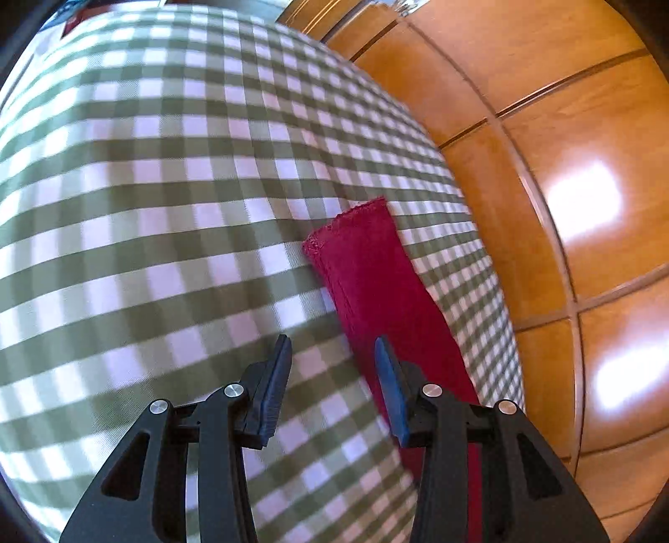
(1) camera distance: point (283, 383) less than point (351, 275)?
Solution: Yes.
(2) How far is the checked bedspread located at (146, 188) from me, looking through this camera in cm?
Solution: Approx. 9.0 centimetres.
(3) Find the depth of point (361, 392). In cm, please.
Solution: Approx. 13.5 centimetres.
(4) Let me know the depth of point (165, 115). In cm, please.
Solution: Approx. 10.1 centimetres.
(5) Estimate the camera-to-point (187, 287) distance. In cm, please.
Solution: Approx. 9.3 centimetres.
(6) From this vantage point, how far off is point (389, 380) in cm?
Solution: Approx. 9.2 centimetres.
